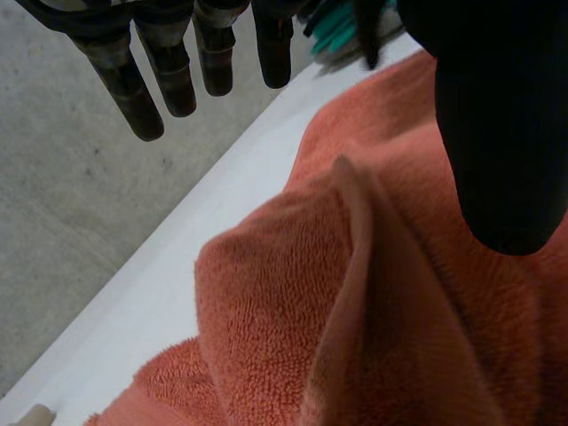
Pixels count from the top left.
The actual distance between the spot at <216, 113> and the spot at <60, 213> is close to 362 mm.
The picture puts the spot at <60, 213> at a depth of 573 mm.
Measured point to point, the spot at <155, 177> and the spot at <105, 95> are 170 mm apart.
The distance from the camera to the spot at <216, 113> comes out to 756 mm.
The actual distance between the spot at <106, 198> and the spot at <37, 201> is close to 100 mm.
